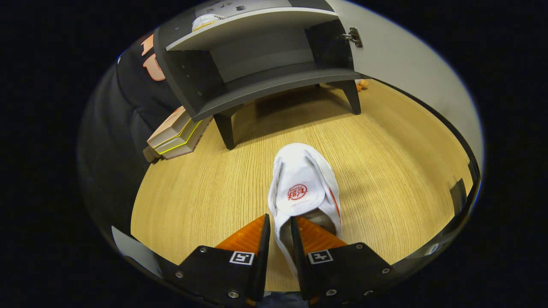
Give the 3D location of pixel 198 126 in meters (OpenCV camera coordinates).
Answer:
(-0.281, -0.134, 0.424)

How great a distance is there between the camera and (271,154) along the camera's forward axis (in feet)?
0.897

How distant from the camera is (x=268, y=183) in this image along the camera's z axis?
0.748 ft

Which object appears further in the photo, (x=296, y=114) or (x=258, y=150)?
(x=296, y=114)

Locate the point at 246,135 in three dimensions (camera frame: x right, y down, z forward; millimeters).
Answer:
(-81, -70, 349)

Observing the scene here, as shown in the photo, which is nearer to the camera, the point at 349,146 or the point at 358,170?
the point at 358,170

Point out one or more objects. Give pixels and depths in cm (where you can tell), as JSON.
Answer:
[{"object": "white slipper", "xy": [206, 20]}, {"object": "light wood-grain floor", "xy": [192, 192], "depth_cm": 26.8}, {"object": "insole", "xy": [302, 188]}]

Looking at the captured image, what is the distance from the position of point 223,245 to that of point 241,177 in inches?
7.08

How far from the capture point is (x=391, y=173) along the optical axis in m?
0.172

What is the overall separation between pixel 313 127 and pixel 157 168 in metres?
0.594

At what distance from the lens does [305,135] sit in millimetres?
285

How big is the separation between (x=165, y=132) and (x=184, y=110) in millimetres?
110

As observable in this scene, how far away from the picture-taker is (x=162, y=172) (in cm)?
38.0

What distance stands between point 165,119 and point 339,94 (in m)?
1.085

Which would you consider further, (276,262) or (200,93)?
(200,93)

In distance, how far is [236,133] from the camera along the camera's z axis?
1.239 feet

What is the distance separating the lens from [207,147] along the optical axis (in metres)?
0.374

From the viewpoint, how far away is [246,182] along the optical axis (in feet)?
0.803
